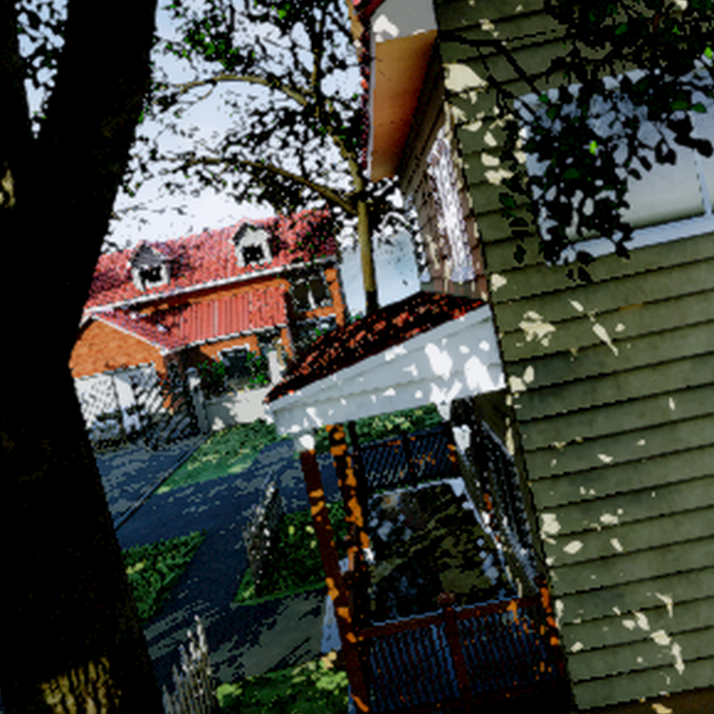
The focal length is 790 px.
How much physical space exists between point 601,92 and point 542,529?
3943 millimetres

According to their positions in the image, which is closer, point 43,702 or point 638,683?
point 43,702

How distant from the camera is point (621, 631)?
6793 millimetres

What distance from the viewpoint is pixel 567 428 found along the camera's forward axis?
664 cm

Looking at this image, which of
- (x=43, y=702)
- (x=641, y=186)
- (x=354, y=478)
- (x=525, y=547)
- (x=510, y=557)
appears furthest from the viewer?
(x=354, y=478)

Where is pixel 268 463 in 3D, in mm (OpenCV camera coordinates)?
(-2523, 2929, 22342)

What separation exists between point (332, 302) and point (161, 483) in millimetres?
22903

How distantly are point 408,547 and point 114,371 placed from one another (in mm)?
30516

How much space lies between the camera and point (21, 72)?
2132 millimetres

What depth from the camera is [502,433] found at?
25.0 ft

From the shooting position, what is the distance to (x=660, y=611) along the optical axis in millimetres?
6781

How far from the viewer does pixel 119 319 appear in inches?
1569

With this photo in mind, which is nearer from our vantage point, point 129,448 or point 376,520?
point 376,520

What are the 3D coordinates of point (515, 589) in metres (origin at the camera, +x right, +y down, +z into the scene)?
(1.85, 2.70, 9.49)

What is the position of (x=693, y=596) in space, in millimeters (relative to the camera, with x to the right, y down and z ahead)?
(2785, 1972, 6753)

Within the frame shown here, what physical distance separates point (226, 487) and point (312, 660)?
11.1m

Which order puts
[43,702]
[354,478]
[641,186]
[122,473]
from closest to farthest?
[43,702] → [641,186] → [354,478] → [122,473]

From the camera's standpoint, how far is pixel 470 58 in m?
6.36

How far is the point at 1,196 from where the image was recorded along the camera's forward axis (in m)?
2.02

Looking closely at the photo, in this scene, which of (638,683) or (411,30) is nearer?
(411,30)

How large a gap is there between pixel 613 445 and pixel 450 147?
2.88m

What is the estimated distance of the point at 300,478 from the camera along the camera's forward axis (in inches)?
771

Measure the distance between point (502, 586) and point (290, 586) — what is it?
3.89 m
